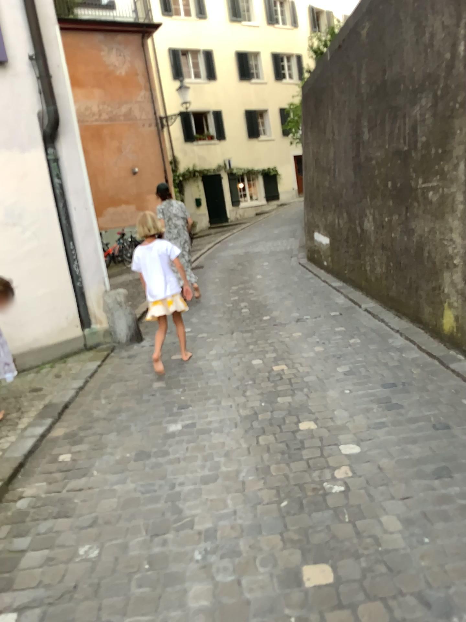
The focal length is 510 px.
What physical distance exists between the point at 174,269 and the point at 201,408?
131 cm

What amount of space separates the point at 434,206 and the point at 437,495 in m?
2.44

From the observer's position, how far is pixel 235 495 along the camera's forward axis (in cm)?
237

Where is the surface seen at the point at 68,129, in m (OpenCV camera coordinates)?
(-1.57, -1.70, 4.81)

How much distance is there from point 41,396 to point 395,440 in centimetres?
255

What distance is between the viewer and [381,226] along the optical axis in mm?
4992

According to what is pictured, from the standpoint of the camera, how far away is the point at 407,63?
4.20 metres

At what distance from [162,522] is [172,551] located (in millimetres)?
200

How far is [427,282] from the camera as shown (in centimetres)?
407

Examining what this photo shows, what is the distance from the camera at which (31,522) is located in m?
2.35

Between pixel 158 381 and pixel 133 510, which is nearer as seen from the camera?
pixel 133 510

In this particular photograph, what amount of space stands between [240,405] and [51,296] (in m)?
2.32

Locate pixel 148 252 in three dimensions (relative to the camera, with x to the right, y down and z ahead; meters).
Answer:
(-0.70, -0.46, 4.16)

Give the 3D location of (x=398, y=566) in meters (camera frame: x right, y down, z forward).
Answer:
(0.59, 0.93, 1.84)

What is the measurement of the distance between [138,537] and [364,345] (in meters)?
2.59

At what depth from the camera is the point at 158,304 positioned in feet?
13.6

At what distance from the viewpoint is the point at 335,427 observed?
2.89 metres

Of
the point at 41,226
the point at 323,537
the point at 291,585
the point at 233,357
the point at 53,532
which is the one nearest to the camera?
the point at 291,585

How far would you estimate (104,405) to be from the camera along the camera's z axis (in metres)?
3.54

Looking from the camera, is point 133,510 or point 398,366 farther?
point 398,366

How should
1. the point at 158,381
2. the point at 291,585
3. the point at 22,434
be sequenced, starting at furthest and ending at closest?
the point at 158,381 > the point at 22,434 > the point at 291,585

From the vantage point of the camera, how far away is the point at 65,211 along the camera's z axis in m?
4.85
